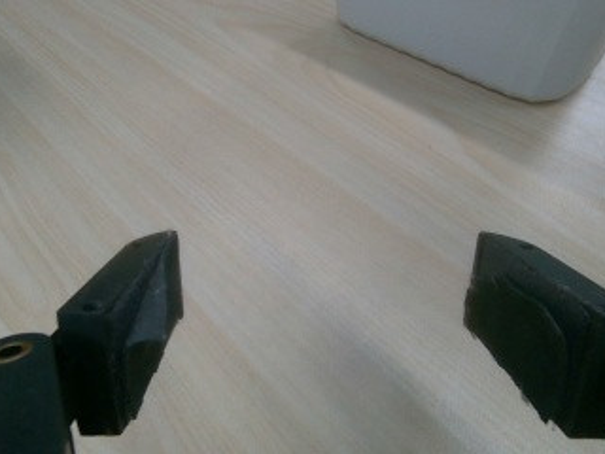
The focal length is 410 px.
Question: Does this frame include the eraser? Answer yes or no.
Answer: No

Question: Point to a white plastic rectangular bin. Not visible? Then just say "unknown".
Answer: [494, 42]

